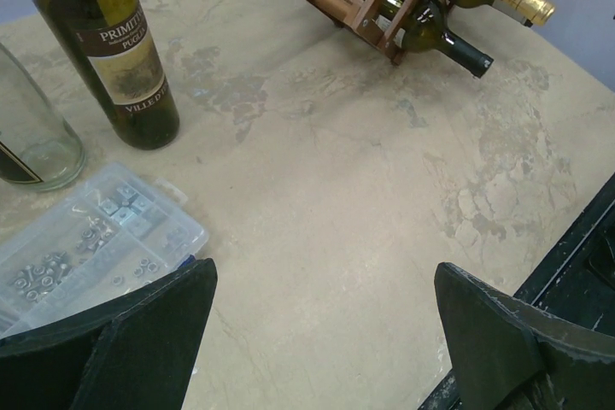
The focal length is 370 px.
Pulling the wine bottle at <427, 36> to centre it in the picture: is the trailing edge its right or left side?
Answer:
right
Is nudging the wine bottle at <427, 36> to the right in the camera frame the way to close the gap between it and the gripper?
Answer:
no
